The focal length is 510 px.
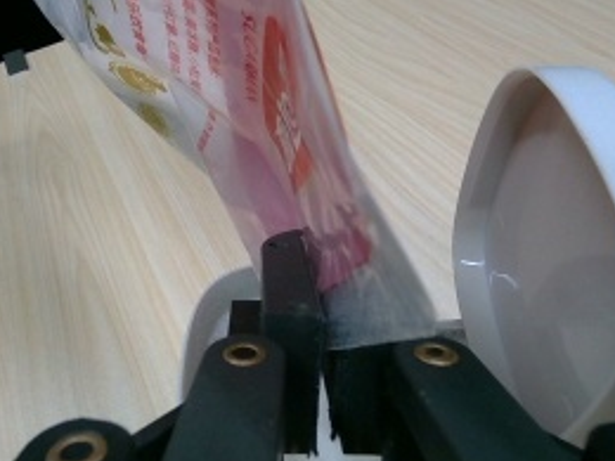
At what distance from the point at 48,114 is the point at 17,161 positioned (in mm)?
61

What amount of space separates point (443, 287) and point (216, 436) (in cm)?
23.9

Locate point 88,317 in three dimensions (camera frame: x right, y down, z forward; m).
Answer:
(-0.126, 0.050, 0.284)

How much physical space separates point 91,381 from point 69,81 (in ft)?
1.020

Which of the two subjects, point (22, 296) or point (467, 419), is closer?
point (467, 419)

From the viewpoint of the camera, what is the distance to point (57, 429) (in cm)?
5.8

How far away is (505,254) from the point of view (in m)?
0.139

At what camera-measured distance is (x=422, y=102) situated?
390mm

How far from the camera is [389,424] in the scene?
0.080 metres

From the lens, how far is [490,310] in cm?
14.2

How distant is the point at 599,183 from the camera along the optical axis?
100 millimetres

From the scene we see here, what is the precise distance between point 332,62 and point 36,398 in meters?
0.333

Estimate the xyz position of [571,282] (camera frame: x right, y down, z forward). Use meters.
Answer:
(0.053, 0.011, 0.108)

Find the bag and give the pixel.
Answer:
[275,109]

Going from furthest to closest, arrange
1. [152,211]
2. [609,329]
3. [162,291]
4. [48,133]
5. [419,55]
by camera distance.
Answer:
[419,55] > [48,133] > [152,211] > [162,291] > [609,329]

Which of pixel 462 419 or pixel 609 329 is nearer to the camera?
pixel 462 419

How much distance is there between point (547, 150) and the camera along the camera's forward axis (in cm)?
11.8

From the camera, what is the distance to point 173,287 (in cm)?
29.4
